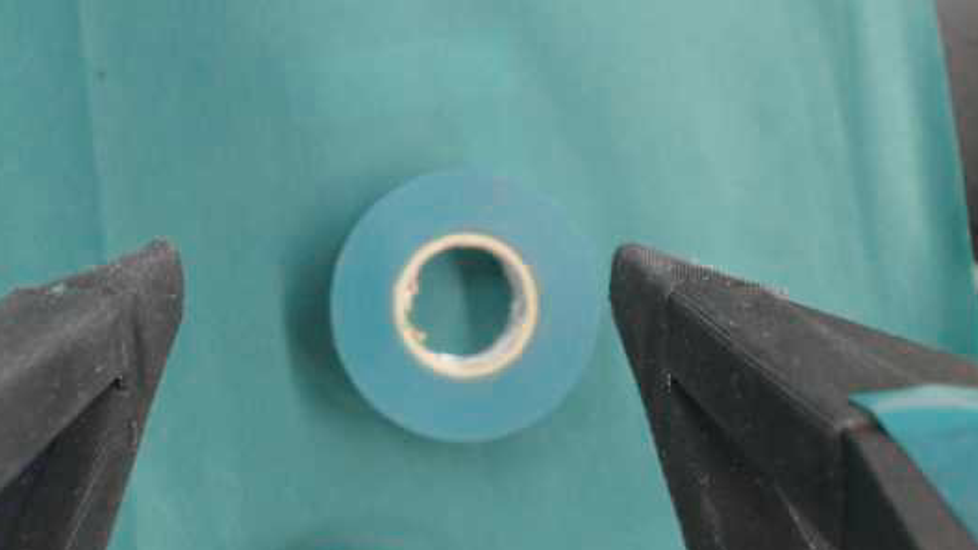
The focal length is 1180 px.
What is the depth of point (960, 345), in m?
0.339
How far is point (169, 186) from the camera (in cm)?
32.1
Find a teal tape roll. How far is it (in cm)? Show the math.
Location: (480, 397)
Edge pixels: (336, 275), (593, 340)
Size in the image = √((593 - 336)² + (340 - 275)²) = 265 px
Actual size ≈ 7.0 cm
Distance = focal length · actual size / size in the image = 1180 · 7.0 / 265 = 31.2 cm
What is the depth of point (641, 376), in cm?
15.4
